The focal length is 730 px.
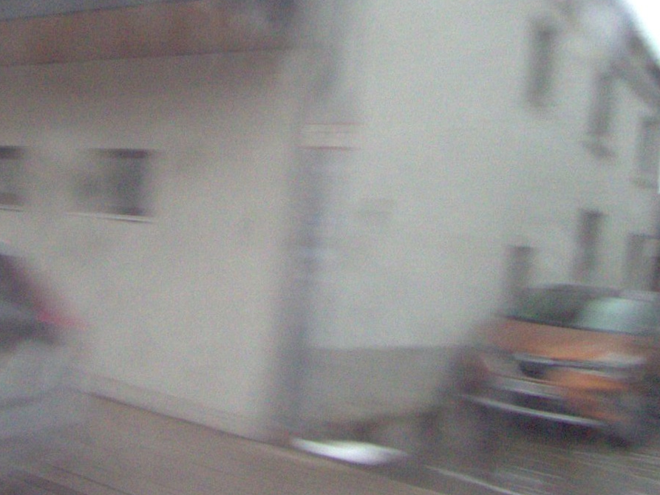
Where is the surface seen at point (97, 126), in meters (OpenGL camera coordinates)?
(-2.26, 1.13, -6.94)

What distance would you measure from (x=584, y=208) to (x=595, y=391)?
5830mm

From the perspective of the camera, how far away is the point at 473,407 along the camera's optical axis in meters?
8.25

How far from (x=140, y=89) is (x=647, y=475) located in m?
5.67

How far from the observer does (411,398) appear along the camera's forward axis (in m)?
7.93

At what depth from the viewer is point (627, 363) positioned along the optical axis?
7509 mm

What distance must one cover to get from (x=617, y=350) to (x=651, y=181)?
9601 mm

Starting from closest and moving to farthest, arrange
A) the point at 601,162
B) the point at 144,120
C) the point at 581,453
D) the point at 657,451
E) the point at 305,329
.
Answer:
the point at 305,329 < the point at 144,120 < the point at 581,453 < the point at 657,451 < the point at 601,162

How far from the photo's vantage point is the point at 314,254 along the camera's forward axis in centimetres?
622

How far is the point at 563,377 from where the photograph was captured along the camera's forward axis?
7.34 meters

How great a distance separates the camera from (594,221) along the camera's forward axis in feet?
44.2

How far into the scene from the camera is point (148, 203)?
6.53 m

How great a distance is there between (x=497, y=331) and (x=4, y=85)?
5900 millimetres

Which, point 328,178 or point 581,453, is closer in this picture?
point 328,178

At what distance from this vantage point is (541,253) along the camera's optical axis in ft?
36.4

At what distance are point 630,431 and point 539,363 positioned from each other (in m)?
1.10

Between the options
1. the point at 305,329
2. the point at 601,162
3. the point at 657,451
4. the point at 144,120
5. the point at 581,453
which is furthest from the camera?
the point at 601,162

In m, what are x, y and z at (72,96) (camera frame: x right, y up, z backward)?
(-2.56, 1.45, -7.09)

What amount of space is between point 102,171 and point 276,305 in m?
2.41

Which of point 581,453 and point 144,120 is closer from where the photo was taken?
point 144,120

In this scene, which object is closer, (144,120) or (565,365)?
(144,120)

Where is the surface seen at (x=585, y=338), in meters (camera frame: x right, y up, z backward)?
(2.63, -0.92, -7.81)

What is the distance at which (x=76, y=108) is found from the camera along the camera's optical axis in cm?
707
